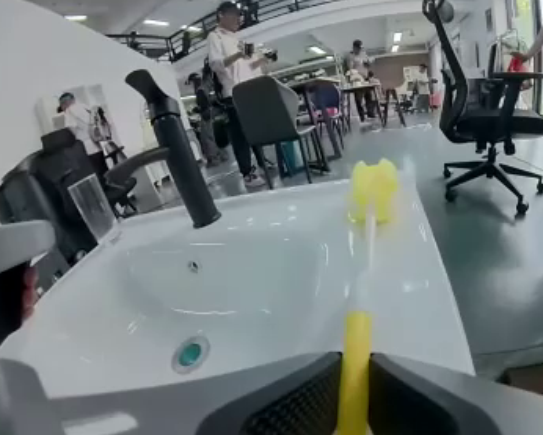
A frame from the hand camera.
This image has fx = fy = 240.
- camera range to the point at (250, 69): 7 feet
- the point at (211, 63) depth value: 6 feet
- deeper of the point at (517, 148) and the point at (192, 220): the point at (517, 148)
- the point at (311, 38) vs the point at (168, 54) farther: the point at (168, 54)
- distance from the point at (192, 220) to the point at (250, 69): 7 feet
